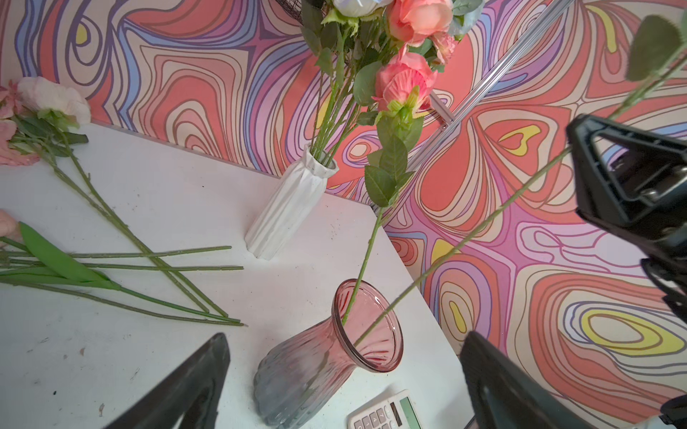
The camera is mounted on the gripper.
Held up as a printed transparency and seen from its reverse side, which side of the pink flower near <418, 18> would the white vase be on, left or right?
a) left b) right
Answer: b
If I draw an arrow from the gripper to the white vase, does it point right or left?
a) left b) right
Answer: a
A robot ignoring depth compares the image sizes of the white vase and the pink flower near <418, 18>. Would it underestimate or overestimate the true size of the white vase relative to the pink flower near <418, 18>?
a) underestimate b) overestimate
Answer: a
